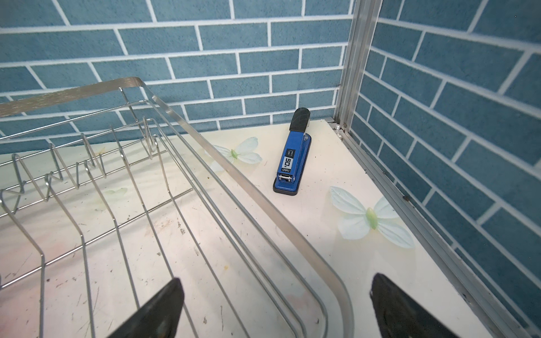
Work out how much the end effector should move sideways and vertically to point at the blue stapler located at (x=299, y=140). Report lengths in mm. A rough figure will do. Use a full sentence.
The lateral and vertical move bringing the gripper in line with the blue stapler located at (x=299, y=140) is 42 mm to the right and 3 mm up.
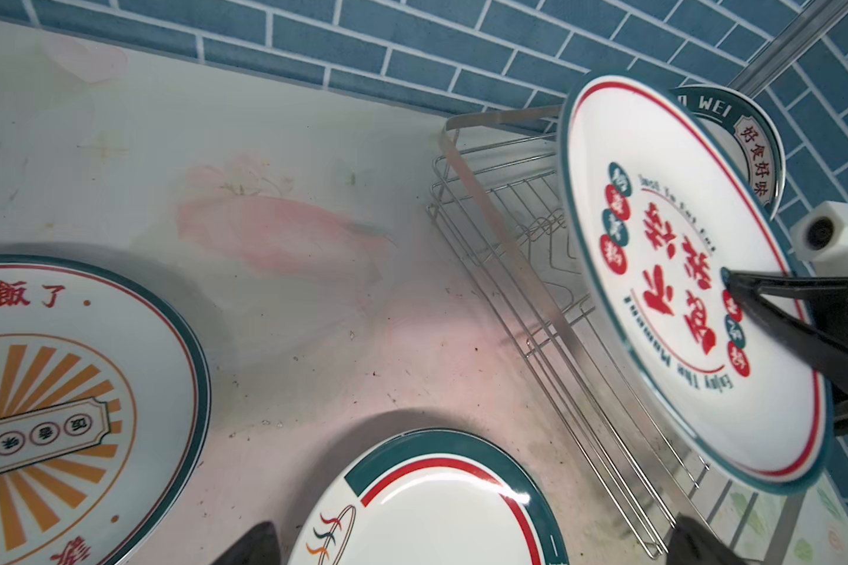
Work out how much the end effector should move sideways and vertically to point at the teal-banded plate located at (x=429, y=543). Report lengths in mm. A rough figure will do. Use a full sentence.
The lateral and vertical move bringing the gripper in line with the teal-banded plate located at (x=429, y=543) is 28 mm to the left and 184 mm down.
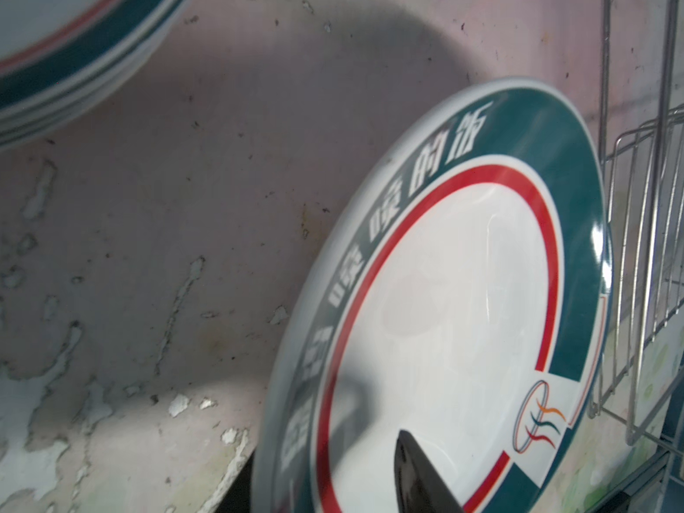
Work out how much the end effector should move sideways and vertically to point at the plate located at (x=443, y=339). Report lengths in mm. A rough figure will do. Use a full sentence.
The lateral and vertical move bringing the gripper in line with the plate located at (x=443, y=339) is 52 mm to the right and 1 mm up.
